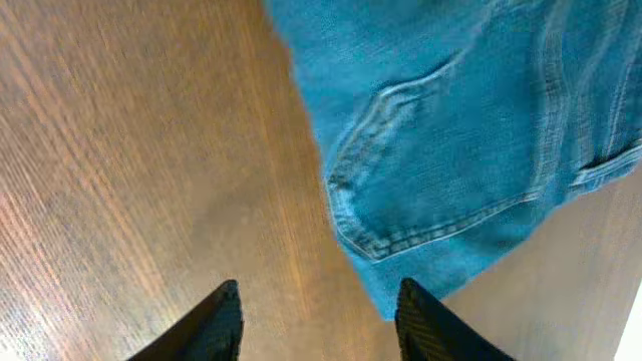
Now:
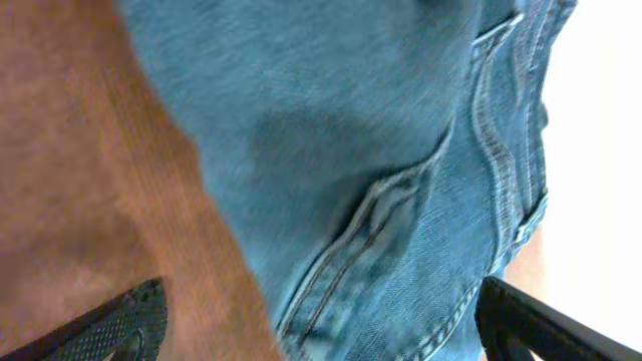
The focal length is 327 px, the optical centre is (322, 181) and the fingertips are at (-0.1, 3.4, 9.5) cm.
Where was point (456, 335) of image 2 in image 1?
[473, 235]
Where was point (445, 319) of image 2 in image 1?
[461, 217]
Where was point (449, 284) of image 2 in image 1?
[472, 193]
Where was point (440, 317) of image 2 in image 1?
[456, 214]
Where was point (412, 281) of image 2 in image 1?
[440, 180]
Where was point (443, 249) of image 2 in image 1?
[474, 163]
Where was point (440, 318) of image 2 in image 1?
[456, 215]
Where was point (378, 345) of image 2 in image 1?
[397, 217]
